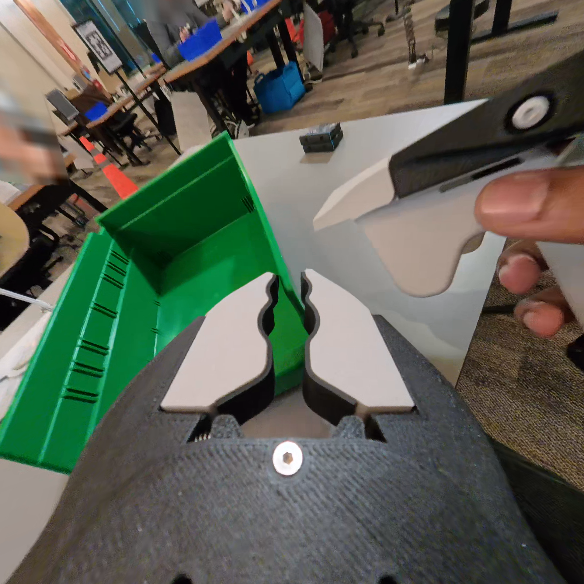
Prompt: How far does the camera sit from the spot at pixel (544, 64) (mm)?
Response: 1330

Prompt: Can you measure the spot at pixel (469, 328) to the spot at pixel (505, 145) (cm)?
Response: 14.1

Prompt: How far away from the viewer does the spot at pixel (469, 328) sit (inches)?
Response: 6.8

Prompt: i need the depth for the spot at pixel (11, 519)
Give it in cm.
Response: 24.5

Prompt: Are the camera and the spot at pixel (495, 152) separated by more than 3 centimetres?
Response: yes

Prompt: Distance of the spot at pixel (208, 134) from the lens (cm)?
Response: 234.6

